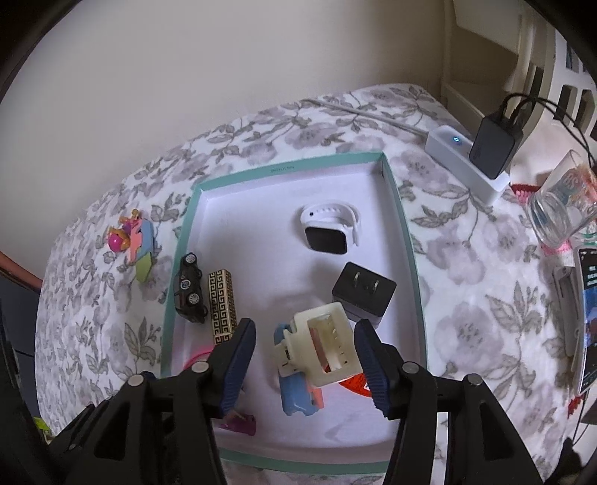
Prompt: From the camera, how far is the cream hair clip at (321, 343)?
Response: 5.3 inches

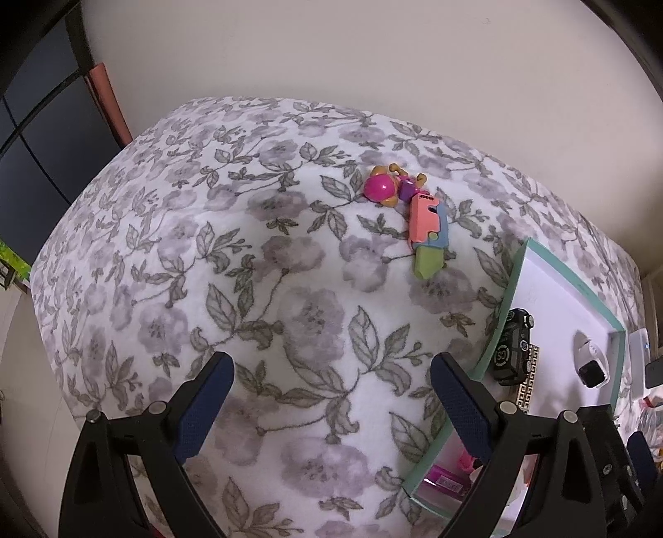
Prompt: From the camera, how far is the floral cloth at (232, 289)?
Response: 9.7 inches

